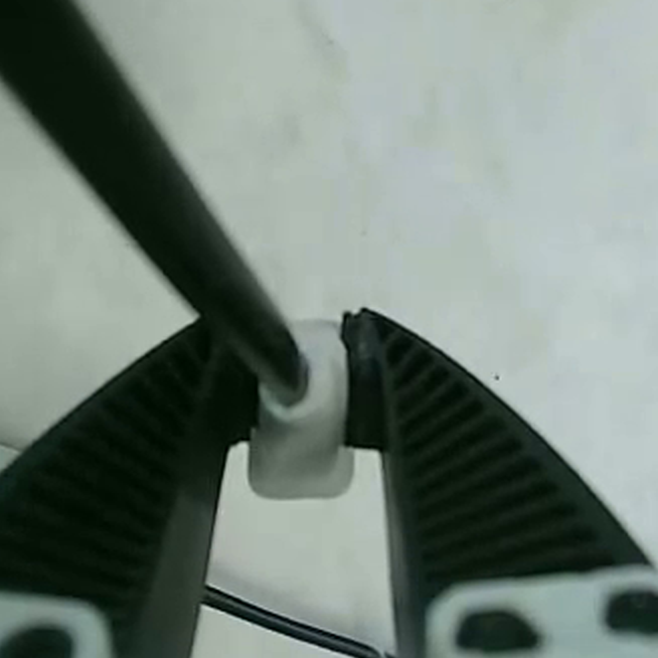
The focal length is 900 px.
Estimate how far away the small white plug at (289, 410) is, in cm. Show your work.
Actual size ≈ 1.2 cm
Edges: (258, 410), (347, 410)
Size in pixels = 347 − 258 = 89 px
Depth = focal length × actual size ÷ size in pixels = 900 × 1.2 ÷ 89 = 12.1 cm
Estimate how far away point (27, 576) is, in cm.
8.3
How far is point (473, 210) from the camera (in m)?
0.210
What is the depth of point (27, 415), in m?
0.225
